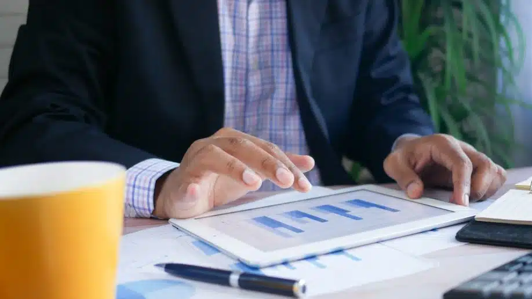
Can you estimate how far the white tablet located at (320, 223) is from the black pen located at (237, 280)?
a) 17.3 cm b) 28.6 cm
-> a
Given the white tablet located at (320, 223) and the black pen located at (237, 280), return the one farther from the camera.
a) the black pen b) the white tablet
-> b
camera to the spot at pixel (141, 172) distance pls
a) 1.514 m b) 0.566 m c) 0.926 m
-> c
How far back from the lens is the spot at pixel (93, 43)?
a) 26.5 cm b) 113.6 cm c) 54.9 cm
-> b
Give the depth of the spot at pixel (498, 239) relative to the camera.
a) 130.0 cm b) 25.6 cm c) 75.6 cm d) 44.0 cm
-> c
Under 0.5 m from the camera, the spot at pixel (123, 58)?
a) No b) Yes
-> a
